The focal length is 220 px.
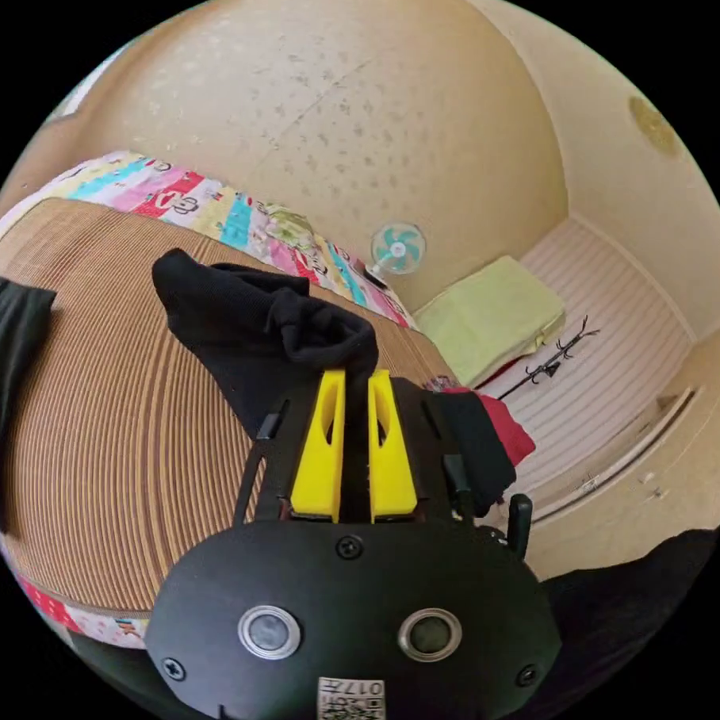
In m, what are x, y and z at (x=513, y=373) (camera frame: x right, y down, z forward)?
(1.614, 0.118, 2.013)

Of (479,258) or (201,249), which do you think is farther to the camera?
(479,258)

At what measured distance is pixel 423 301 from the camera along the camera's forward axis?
7.110 ft

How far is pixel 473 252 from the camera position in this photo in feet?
6.174

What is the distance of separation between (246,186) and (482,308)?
215.1 cm

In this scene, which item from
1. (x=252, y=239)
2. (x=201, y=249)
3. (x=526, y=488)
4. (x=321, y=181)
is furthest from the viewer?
(x=526, y=488)

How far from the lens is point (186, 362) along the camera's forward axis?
0.982ft

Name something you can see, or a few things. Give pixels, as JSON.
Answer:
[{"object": "mat", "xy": [95, 429]}, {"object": "long sleeve", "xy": [246, 318]}]

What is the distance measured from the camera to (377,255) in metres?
1.441

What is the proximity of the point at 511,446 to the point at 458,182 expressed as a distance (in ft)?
6.061

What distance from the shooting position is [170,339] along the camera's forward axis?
0.297m

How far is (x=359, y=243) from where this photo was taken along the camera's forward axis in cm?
153.6

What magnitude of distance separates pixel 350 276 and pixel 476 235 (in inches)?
56.39

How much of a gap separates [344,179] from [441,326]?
1.530 m

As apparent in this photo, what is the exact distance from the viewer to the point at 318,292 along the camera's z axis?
0.821 metres

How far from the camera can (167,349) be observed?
0.285 m

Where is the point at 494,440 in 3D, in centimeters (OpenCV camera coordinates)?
(37.4, 21.9, 52.6)

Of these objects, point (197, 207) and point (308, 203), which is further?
point (308, 203)
